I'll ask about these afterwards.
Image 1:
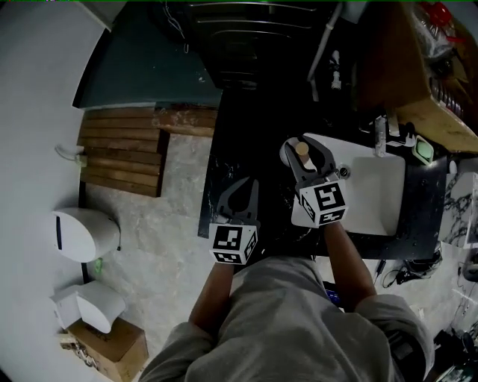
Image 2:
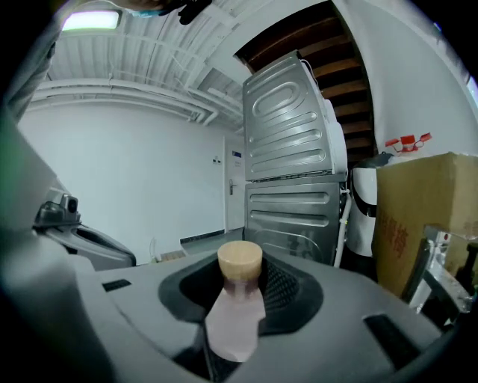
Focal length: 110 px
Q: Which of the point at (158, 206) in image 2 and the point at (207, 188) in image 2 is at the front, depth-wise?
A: The point at (158, 206) in image 2.
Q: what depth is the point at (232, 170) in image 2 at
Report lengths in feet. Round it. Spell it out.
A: Eight feet.
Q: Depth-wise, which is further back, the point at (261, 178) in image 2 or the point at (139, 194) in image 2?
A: The point at (139, 194) in image 2.
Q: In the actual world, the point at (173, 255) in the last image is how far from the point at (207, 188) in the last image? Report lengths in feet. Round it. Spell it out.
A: Four feet.
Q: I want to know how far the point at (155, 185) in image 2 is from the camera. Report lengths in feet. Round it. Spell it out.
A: Five feet.
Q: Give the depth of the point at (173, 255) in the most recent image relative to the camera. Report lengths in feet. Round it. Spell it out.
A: Five feet.
